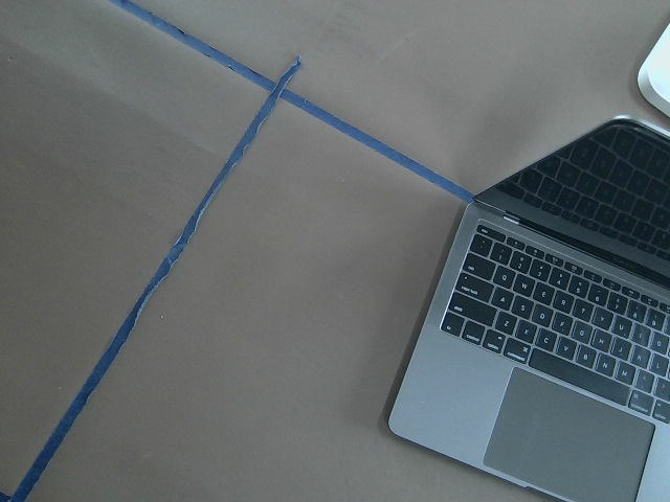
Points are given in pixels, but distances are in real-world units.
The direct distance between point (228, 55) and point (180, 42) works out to 4.4 centimeters.
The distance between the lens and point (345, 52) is 45.5 centimeters.
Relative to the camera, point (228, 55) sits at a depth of 44.2 centimeters.
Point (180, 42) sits 43.9 centimeters from the camera.
